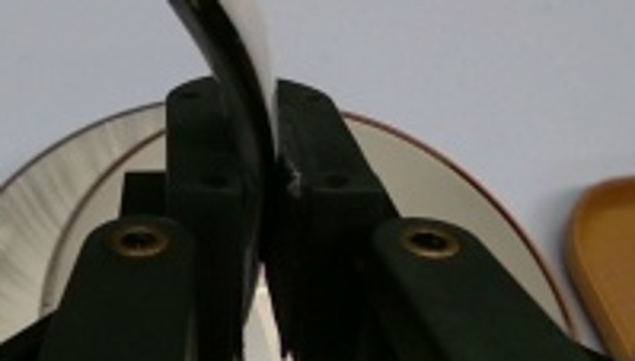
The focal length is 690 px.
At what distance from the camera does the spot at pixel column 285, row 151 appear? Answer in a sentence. The spot at pixel column 285, row 151 appears at a camera distance of 9.2 centimeters.
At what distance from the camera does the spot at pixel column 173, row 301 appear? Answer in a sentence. The spot at pixel column 173, row 301 appears at a camera distance of 6.6 centimeters.
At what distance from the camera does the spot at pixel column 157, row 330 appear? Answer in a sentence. The spot at pixel column 157, row 330 appears at a camera distance of 6.2 centimeters.
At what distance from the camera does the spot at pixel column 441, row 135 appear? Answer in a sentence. The spot at pixel column 441, row 135 appears at a camera distance of 27.6 centimeters.
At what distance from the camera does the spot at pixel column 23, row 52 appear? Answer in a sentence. The spot at pixel column 23, row 52 appears at a camera distance of 25.8 centimeters.
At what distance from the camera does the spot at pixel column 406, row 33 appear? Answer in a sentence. The spot at pixel column 406, row 33 appears at a camera distance of 30.4 centimeters.
